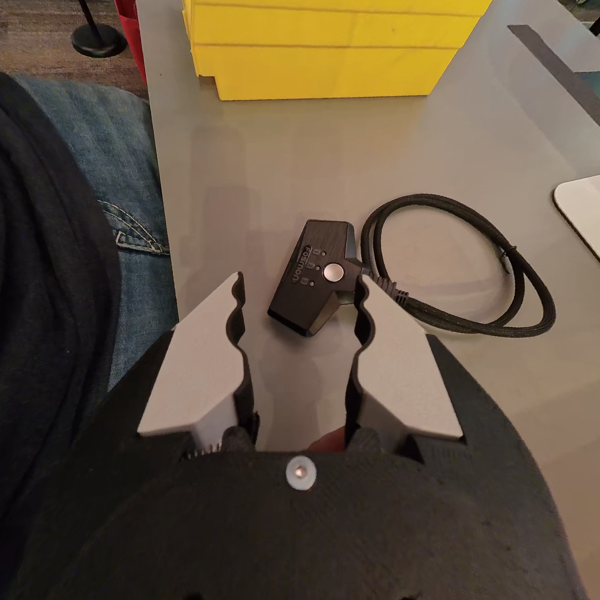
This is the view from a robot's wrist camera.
Taking depth into account, the point at (595,344) and the point at (364,282) are 25.8cm apart.
Taking depth into account, the point at (211,288) and the point at (196,279) are 1.5cm apart.
Taking depth into account, the point at (252,88) and the point at (341,291) are 25.1cm apart.
From the viewpoint of this photo, the point at (341,291) is 18.0cm away.
The range from the camera to the point at (211,288) is 20.0cm.
